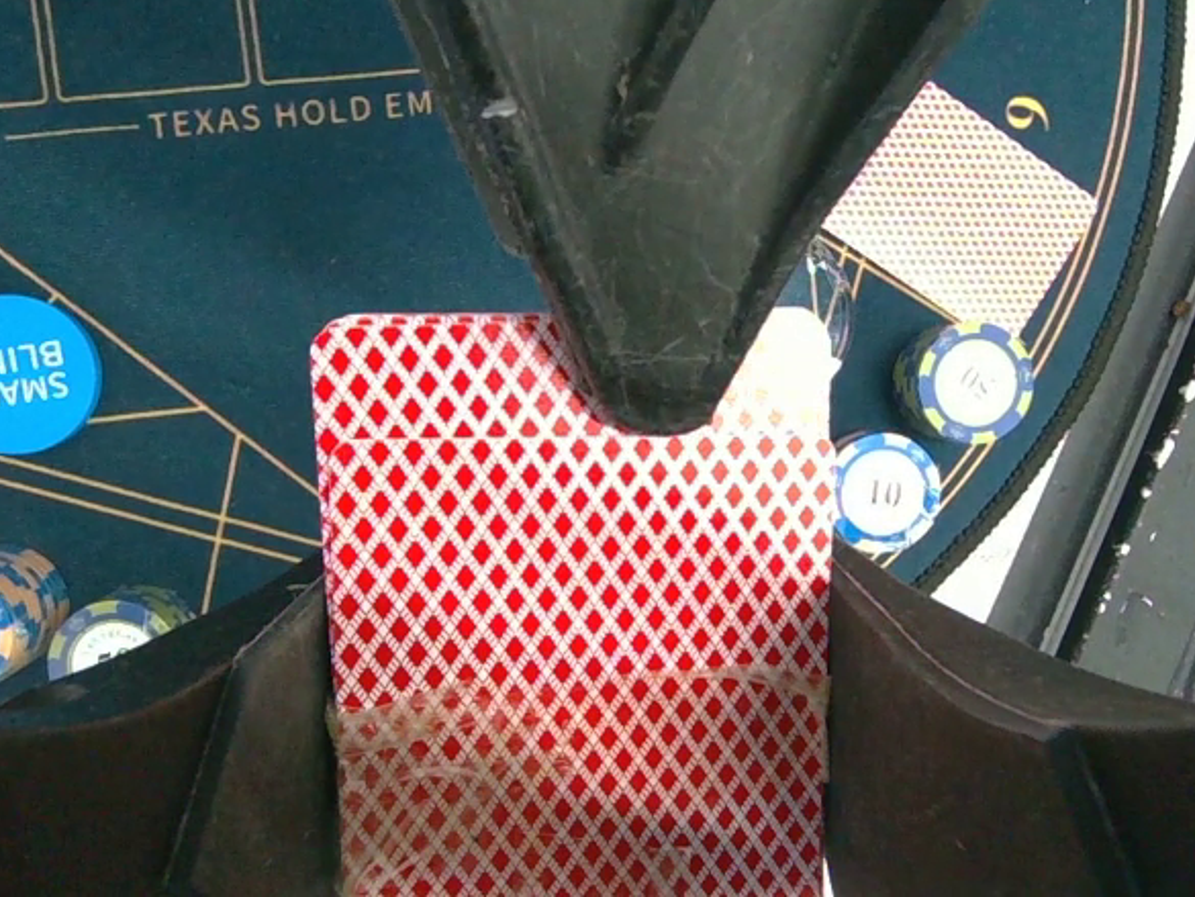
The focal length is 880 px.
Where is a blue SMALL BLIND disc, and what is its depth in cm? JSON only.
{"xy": [13, 370], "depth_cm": 27.3}
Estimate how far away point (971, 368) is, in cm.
28.5
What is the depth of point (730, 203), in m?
0.092
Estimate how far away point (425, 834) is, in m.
0.108
